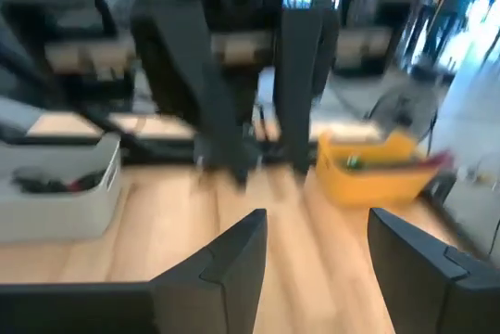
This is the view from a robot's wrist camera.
If we cropped this photo down to only its right half, would the white bin near (40, 217) still be in it? no
If this photo were flipped top-to-bottom, on which side of centre would the white bin near (40, 217) be: left or right? left
With pixel columns counted from the left edge, is the centre column minus the yellow bin near (375, 188)'s column positive or negative? negative
